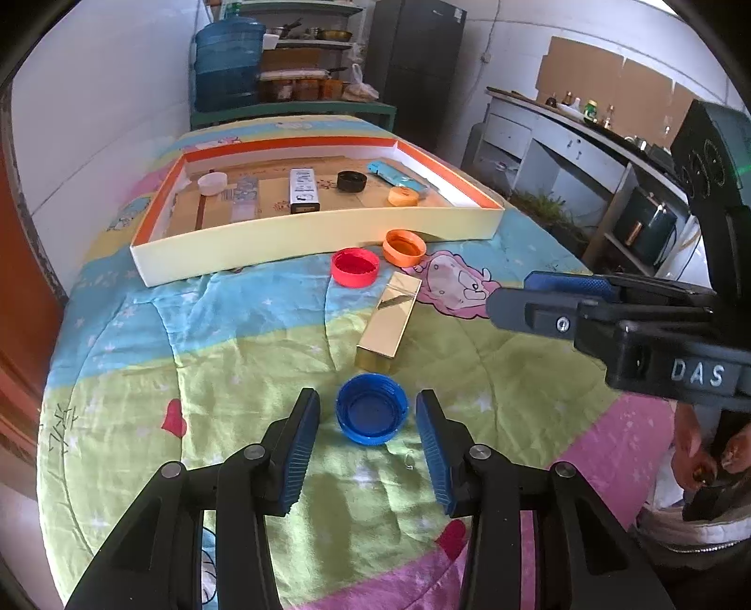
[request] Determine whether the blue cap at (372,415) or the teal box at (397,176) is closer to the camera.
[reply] the blue cap
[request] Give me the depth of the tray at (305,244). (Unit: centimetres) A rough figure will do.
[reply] roughly 19 cm
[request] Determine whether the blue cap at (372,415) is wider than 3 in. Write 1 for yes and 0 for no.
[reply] 0
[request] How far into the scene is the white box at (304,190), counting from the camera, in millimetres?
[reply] roughly 234 mm
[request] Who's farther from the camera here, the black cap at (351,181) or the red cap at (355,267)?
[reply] the black cap
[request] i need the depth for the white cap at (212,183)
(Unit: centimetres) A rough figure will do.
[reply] roughly 23 cm
